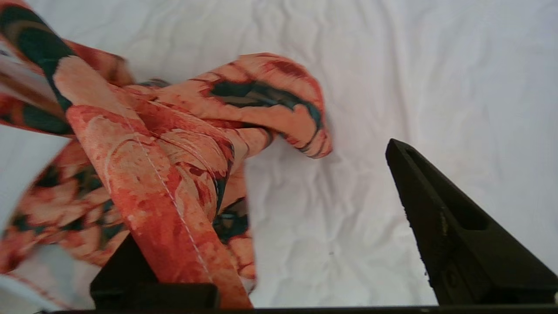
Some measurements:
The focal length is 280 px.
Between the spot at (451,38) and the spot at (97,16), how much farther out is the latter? 7.9 cm
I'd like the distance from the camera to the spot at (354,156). 42.5 cm
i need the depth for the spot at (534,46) 40.8 cm
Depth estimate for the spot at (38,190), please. 44.9 cm
